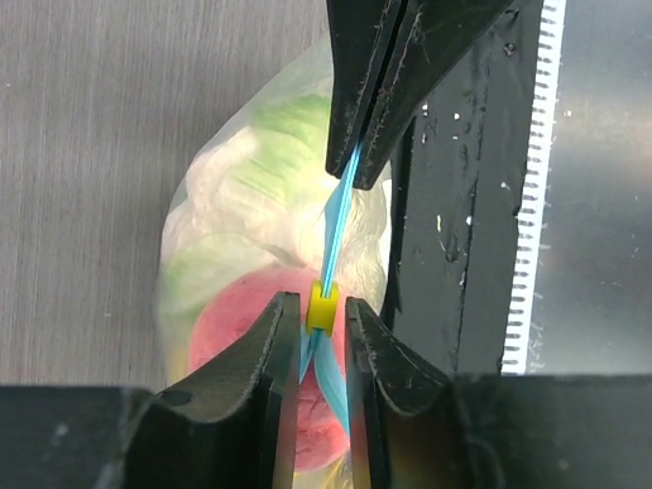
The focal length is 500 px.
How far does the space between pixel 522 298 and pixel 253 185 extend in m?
0.302

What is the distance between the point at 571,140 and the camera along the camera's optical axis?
430mm

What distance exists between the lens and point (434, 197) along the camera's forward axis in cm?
40.5

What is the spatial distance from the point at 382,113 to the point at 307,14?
29.4 centimetres

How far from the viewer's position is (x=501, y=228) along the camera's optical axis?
1.368ft

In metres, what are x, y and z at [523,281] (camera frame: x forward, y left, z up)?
(0.426, -0.171, -0.032)

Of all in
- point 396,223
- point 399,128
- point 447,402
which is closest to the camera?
point 447,402

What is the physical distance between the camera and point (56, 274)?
13.56 inches

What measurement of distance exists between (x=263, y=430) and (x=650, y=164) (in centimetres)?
49.6

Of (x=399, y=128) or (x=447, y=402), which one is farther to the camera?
(x=399, y=128)

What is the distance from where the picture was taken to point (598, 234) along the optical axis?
1.446 feet

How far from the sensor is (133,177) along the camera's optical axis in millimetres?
353

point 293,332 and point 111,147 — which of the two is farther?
point 111,147

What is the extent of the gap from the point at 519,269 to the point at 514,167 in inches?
3.45

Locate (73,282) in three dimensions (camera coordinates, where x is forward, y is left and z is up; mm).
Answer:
(347, 176, -27)

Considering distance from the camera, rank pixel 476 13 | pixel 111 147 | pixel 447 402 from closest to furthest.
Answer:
1. pixel 447 402
2. pixel 476 13
3. pixel 111 147

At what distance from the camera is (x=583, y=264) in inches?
17.27

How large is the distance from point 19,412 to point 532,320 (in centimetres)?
44.7

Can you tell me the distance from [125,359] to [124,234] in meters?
0.090

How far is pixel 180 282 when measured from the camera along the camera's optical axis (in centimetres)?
21.5

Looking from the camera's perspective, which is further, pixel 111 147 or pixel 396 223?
pixel 396 223

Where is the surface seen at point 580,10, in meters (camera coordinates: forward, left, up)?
(0.427, -0.223, 0.205)

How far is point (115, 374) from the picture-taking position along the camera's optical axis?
14.02 inches
